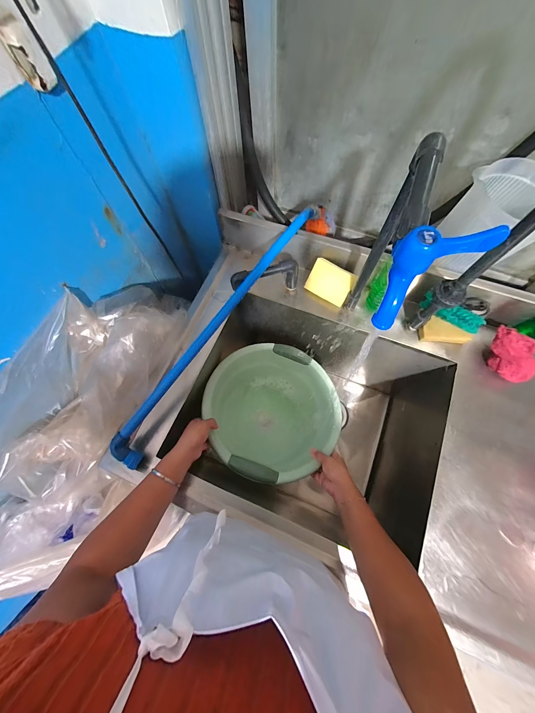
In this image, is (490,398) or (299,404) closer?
(490,398)

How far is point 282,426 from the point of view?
2.554 feet

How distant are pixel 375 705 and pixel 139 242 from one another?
0.80m

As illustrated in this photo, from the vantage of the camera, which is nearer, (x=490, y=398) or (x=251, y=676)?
(x=251, y=676)

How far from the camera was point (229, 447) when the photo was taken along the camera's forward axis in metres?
0.75

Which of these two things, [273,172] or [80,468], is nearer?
[80,468]

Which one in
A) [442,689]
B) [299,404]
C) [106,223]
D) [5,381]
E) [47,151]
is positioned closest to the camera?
[442,689]

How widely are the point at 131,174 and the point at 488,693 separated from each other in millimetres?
2144

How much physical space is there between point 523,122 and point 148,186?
27.55 inches

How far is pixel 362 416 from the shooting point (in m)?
0.89

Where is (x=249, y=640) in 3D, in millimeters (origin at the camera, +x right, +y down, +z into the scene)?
(-14, 224, 205)

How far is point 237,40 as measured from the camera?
20.11 inches

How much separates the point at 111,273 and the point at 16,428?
372mm

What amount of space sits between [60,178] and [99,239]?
0.12m

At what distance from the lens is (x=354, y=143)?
0.51m

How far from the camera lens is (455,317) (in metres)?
0.54

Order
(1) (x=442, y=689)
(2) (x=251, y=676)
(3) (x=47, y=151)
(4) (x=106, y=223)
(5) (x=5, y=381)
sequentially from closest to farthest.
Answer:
(2) (x=251, y=676)
(1) (x=442, y=689)
(3) (x=47, y=151)
(5) (x=5, y=381)
(4) (x=106, y=223)

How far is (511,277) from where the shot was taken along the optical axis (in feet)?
2.00

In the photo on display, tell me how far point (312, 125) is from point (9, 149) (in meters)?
0.50

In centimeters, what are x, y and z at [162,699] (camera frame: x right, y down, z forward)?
(-6.6, 21.6, 16.3)

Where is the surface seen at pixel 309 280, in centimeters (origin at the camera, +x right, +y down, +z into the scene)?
(10.1, -18.2, 62.2)

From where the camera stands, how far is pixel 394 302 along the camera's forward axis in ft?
0.76

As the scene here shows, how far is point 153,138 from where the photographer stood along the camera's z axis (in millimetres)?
547
